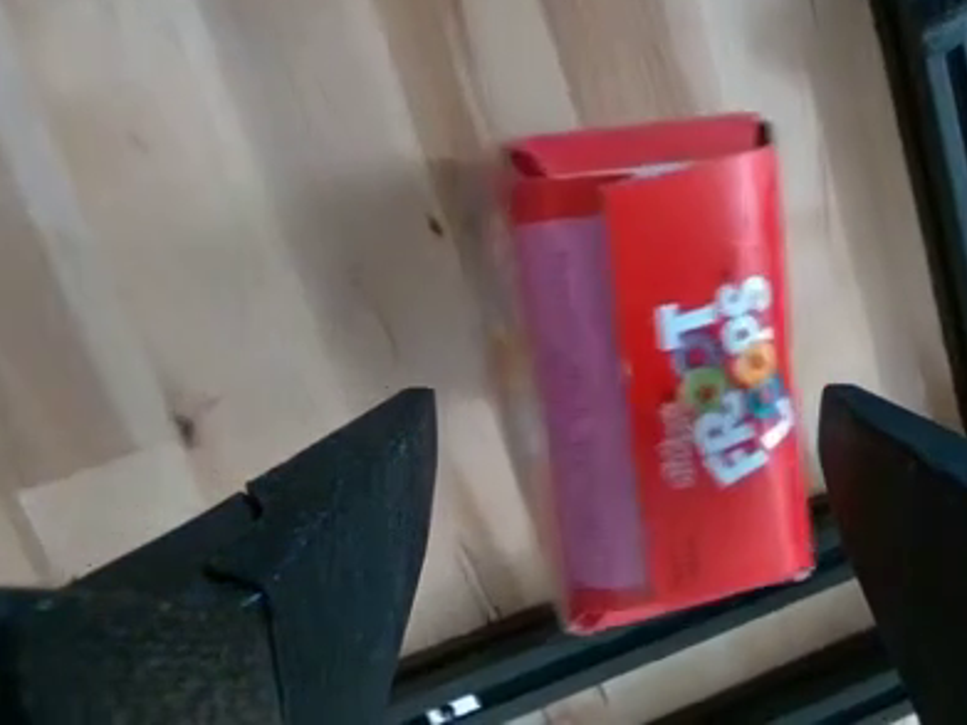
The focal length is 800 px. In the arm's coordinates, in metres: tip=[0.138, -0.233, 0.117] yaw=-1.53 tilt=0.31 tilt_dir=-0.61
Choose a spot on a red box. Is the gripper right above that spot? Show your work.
Red box: pixel (641, 204)
Going straight down, the gripper lands at: (627, 408)
Error right in the picture ≈ 0.001 m
Error up in the picture ≈ 0.029 m
Picture right, in the arm's axes = (cos(yaw), sin(yaw)) = (cos(-1.53), sin(-1.53)) = (0.041, -0.999)
Picture up, in the arm's axes = (-sin(yaw), cos(yaw)) = (0.999, 0.041)
Move = error right * picture right + error up * picture up = 0.001 * (0.041, -0.999) + 0.029 * (0.999, 0.041) = (0.029, 0.000) m
Target = tip + move = (0.138, -0.233) + (0.029, 0.000) = (0.167, -0.233) m
Distance to move = sqrt(0.029^2 + 0.000^2) = 0.029 m
Lined up (within 0.02 m)? 0.029 >= 0.02, so no
